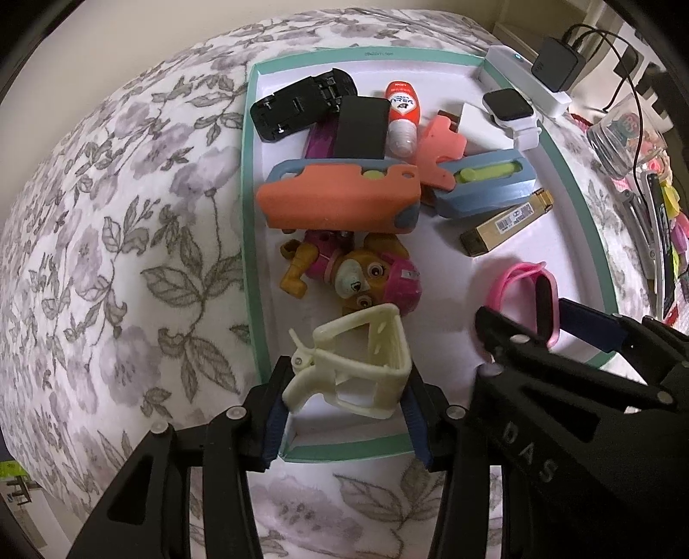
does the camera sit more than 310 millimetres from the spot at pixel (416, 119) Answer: no
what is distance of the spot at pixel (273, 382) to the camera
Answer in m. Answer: around 0.090 metres
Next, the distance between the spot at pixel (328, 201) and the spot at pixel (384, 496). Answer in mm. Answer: around 163 millimetres
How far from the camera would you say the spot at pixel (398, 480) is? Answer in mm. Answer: around 126 millimetres
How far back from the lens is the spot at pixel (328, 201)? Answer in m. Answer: around 0.103 metres
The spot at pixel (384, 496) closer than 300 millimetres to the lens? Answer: yes
